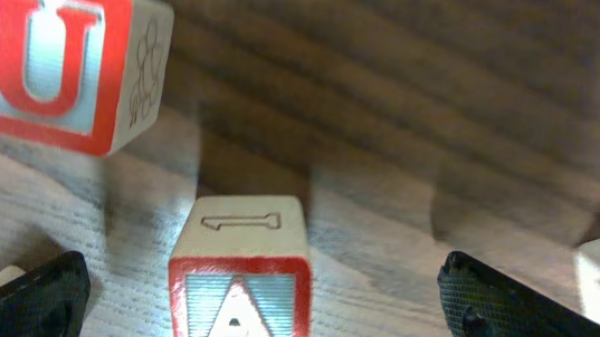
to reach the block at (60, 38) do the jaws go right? no
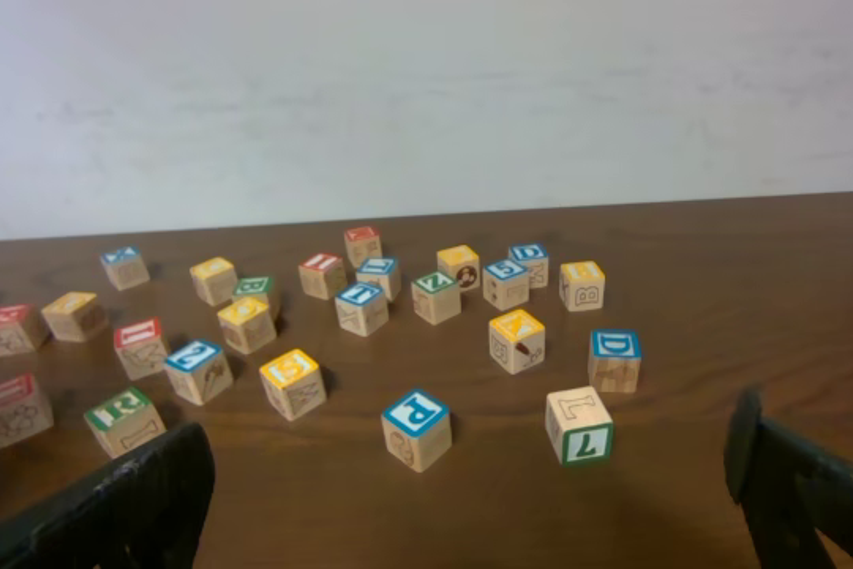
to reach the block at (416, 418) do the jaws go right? no
